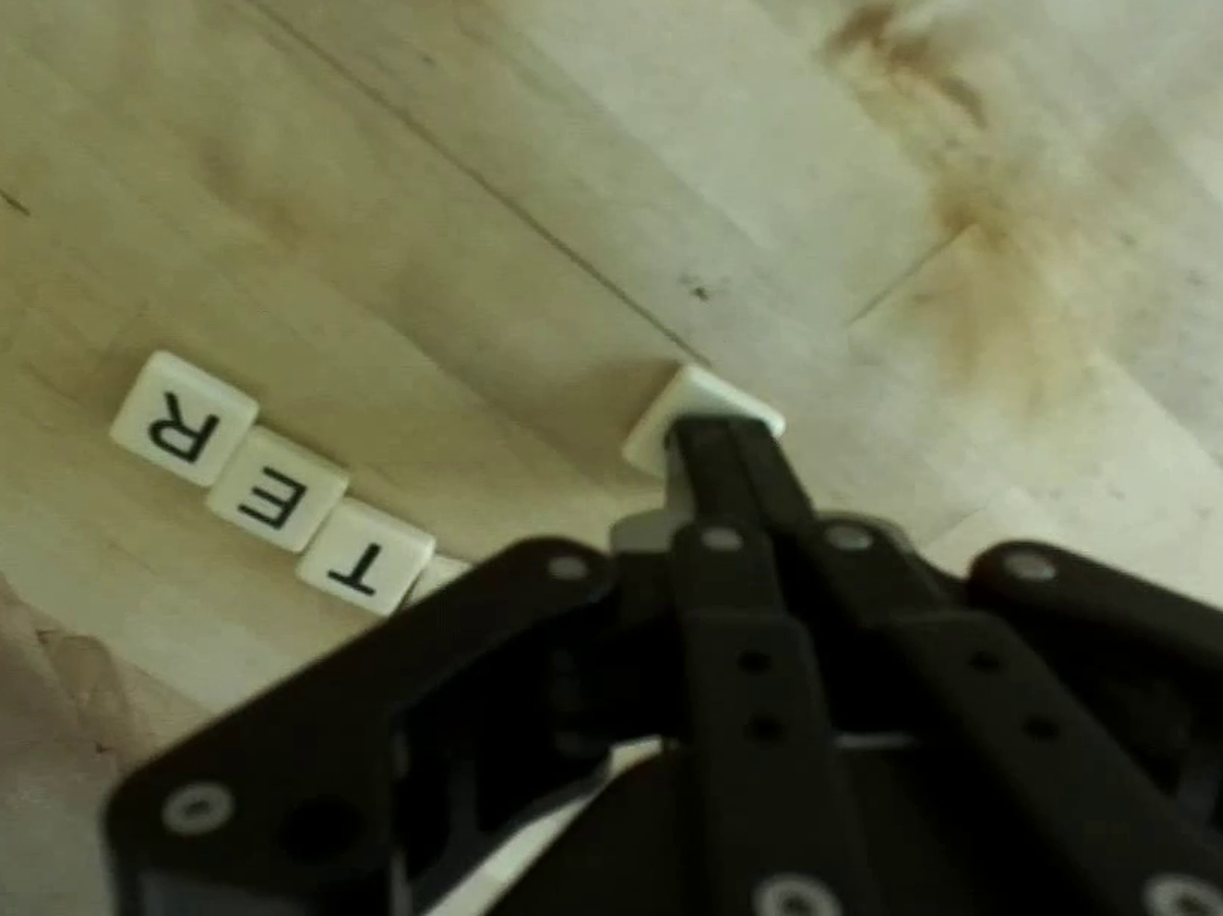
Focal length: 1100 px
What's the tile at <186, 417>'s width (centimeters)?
To grasp the tile at <186, 417>, the gripper must open about 1.9 cm.
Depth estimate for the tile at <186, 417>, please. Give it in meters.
Along the camera's viewing axis, the tile at <186, 417> is 0.176 m out.
